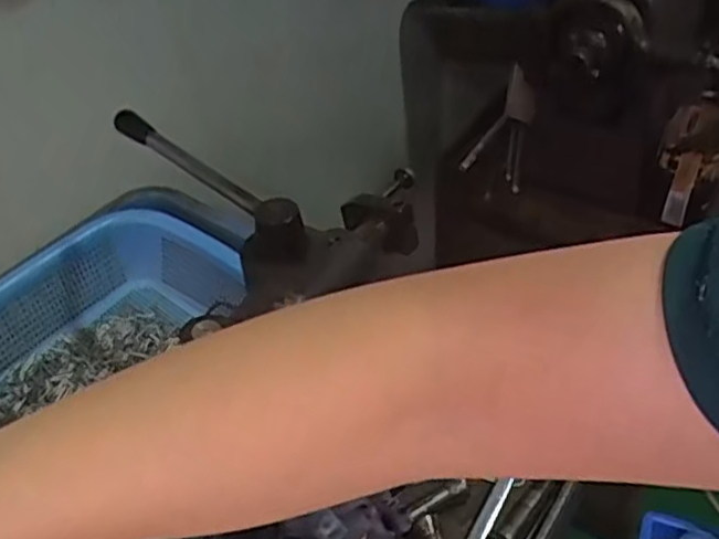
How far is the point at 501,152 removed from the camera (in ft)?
3.206

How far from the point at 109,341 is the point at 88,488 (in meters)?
0.542

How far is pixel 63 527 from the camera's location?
222mm

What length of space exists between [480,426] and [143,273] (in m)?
0.619

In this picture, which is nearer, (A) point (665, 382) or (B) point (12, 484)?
(A) point (665, 382)

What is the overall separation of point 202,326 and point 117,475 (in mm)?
238

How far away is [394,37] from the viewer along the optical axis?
4.313ft

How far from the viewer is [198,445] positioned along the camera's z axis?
0.734 ft

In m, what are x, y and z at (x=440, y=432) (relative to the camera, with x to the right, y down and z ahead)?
(0.025, 0.051, 0.229)

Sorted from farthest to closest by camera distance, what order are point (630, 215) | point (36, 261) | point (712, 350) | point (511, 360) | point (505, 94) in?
point (505, 94) > point (630, 215) > point (36, 261) > point (511, 360) > point (712, 350)

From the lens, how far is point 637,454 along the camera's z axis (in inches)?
8.31

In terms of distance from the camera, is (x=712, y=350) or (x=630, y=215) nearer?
(x=712, y=350)

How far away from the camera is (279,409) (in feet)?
0.731

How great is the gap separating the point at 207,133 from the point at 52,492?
3.162 ft

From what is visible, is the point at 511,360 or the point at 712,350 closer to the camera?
the point at 712,350

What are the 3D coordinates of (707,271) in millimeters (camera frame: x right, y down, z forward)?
(85, 0, 181)

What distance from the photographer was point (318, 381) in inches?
8.82

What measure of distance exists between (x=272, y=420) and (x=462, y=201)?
0.781m

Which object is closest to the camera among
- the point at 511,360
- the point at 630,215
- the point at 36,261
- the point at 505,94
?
the point at 511,360

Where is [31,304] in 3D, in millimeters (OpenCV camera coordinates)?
(-311, 33, 699)

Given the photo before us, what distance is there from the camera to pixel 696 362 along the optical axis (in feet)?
0.591

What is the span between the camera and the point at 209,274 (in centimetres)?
74.3
